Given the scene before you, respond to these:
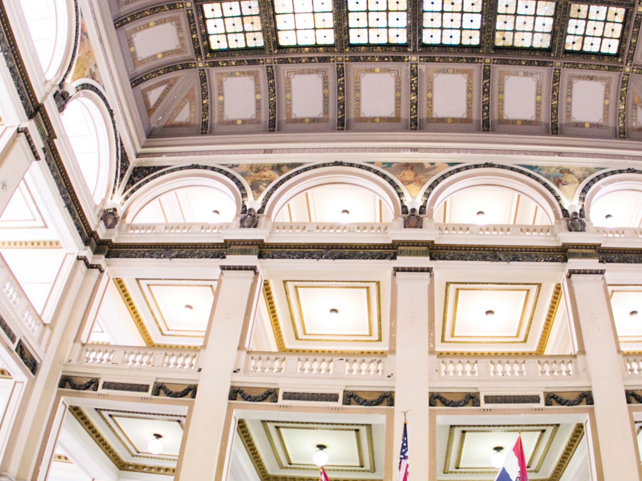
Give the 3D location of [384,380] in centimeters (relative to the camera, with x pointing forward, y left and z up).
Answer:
(1857, -144, -311)

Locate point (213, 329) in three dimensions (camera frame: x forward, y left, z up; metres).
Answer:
(19.71, 2.44, -2.07)

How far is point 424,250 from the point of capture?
67.5 ft

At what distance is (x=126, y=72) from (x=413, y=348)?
36.1ft

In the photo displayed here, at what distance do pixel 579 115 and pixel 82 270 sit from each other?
45.4 ft

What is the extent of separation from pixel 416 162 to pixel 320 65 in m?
4.01

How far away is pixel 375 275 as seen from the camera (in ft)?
68.0

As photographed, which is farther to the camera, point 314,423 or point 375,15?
point 375,15

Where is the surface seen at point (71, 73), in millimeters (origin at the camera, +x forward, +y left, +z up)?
(20431, 5762, 3889)

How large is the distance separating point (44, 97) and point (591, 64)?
46.1ft

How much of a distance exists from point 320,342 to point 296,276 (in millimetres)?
3422

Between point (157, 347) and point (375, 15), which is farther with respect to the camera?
point (375, 15)

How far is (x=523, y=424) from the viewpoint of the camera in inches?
733

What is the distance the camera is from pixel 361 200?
78.6 feet

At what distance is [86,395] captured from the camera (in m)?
19.4

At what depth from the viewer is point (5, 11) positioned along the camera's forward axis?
17443 millimetres

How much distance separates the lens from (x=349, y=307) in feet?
74.4

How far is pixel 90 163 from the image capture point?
73.8 feet

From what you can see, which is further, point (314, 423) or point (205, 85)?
point (205, 85)

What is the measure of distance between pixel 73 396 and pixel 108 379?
845 mm

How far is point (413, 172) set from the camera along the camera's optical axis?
22.4 meters
